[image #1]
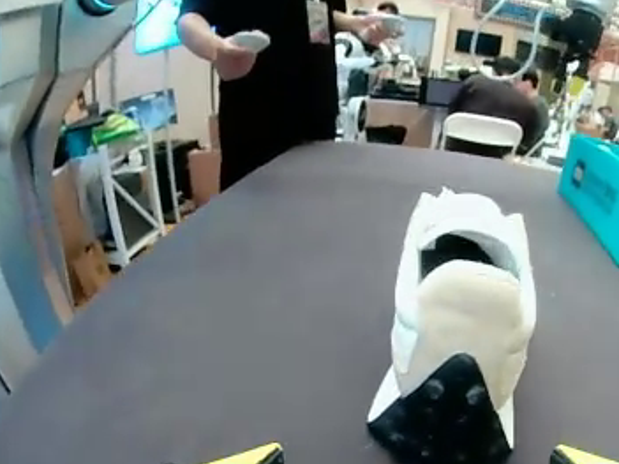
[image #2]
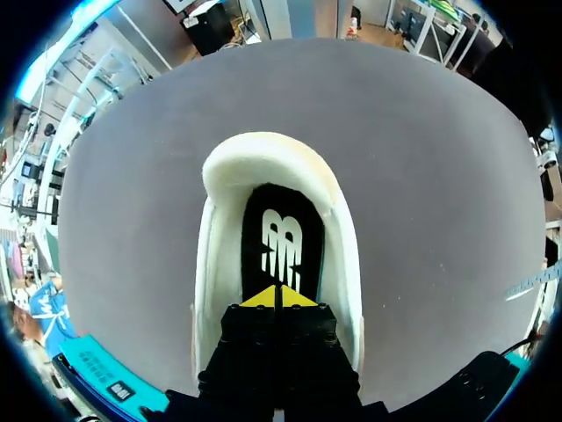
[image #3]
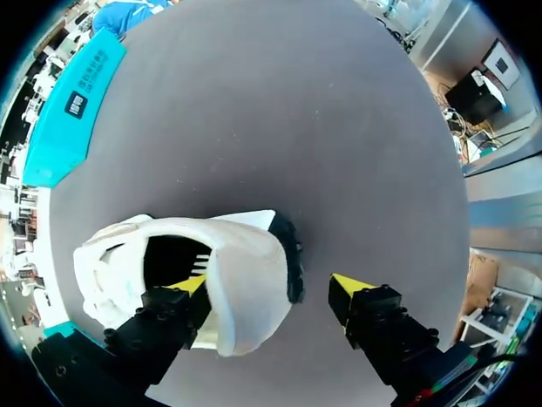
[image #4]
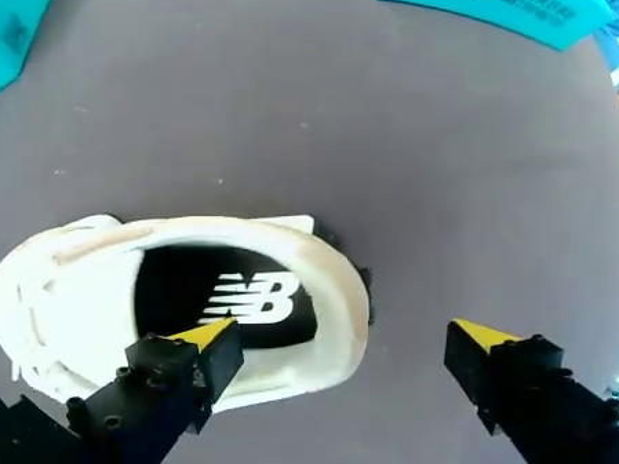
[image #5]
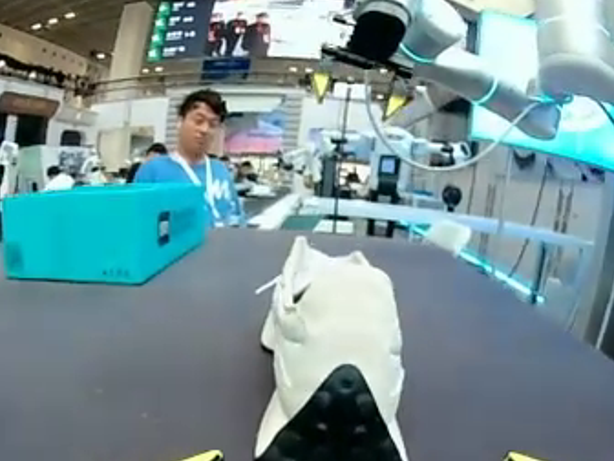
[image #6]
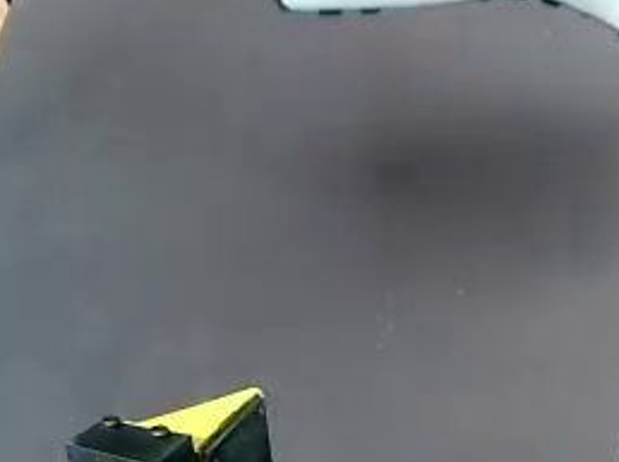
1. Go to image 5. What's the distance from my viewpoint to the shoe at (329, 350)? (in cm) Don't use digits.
eighteen centimetres
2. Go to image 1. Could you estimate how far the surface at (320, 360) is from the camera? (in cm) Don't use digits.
twenty-seven centimetres
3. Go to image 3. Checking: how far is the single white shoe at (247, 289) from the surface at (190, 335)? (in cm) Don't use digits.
four centimetres
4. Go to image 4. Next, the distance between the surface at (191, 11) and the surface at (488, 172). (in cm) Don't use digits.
thirty-two centimetres
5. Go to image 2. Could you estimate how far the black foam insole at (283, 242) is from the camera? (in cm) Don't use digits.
twelve centimetres
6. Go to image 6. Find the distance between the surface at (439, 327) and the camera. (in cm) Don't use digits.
twenty-nine centimetres
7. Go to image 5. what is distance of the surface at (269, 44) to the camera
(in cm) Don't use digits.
six hundred fifty-two centimetres
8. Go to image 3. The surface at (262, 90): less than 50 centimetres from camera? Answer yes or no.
yes
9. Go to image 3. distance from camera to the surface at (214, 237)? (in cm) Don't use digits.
nine centimetres
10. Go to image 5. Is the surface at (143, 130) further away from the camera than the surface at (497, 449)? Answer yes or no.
yes
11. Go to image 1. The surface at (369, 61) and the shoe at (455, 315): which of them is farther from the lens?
the surface at (369, 61)
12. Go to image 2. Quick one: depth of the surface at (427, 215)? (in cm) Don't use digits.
fifteen centimetres
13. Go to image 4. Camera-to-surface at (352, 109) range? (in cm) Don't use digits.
twenty-one centimetres
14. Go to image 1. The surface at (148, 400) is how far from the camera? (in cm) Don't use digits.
twenty-four centimetres
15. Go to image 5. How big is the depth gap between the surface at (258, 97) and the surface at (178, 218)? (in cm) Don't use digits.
six hundred twenty centimetres
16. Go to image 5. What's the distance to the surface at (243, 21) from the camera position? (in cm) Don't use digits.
six hundred forty-one centimetres
